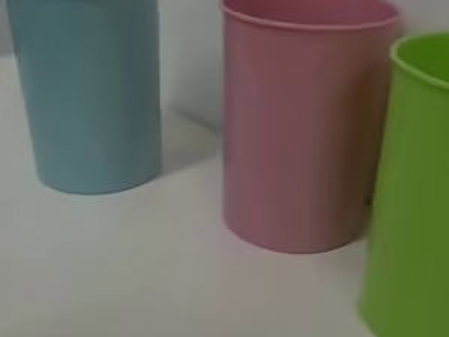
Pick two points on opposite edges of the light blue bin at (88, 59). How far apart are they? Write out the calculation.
Real span ≈ 14.2 cm
Edge pixels: (22, 80), (158, 77)
Apparent span = √((158 − 22)² + (80 − 77)²) = 136 px
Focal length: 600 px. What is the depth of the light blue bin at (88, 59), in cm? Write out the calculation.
Distance from the camera = focal length × real span ÷ apparent span = 600 × 14.2 ÷ 136 = 62.6 cm
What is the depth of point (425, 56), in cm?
45.7
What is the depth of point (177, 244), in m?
0.59
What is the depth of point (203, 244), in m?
0.59
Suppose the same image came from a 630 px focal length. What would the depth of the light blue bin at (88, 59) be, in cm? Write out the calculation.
Distance from the camera = focal length × real span ÷ apparent span = 630 × 14.2 ÷ 136 = 65.8 cm
